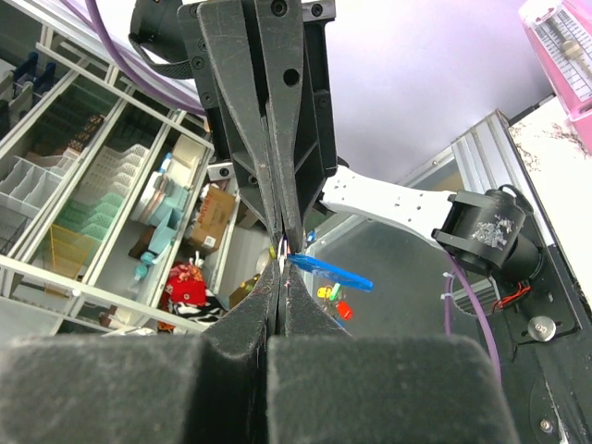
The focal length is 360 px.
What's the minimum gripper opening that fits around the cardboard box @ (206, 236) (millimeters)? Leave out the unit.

189

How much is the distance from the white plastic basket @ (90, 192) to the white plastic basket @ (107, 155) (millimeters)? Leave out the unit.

332

